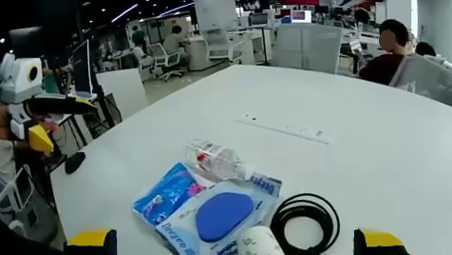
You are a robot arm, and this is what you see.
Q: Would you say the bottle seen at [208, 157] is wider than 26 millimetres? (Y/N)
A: Y.
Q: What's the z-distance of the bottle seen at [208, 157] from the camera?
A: 41.0 centimetres.
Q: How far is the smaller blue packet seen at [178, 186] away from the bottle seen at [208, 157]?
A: 8.4 centimetres.
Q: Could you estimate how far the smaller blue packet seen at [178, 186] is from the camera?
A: 38.6 centimetres.
